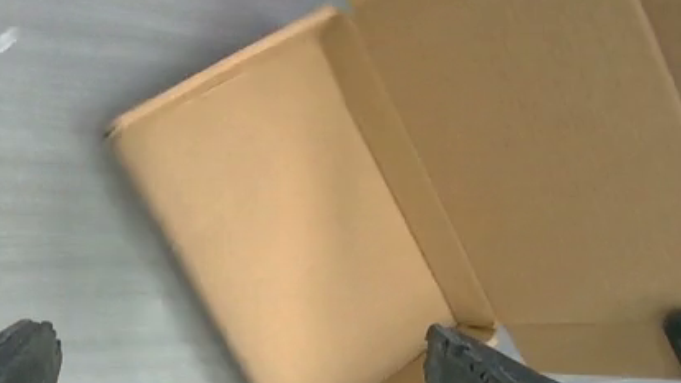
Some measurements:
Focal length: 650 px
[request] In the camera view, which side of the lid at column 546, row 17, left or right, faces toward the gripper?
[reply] Left.
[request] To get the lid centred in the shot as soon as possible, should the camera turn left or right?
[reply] Right.
